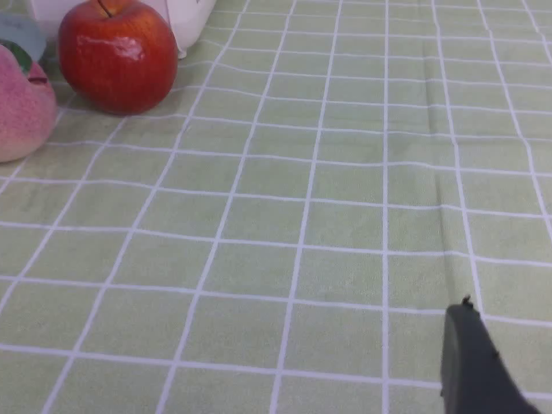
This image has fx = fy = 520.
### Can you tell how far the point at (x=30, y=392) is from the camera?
23.9 centimeters

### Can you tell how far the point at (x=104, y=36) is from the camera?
35.1 centimeters

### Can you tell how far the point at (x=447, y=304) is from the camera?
25.7 centimeters

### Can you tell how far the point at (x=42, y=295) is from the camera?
27.9 centimeters

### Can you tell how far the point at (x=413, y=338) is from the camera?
24.4 centimeters

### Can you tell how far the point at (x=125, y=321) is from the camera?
26.3 centimeters

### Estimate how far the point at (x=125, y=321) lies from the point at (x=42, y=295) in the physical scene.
5.0 centimeters

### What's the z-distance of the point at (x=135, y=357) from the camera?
24.8 centimeters

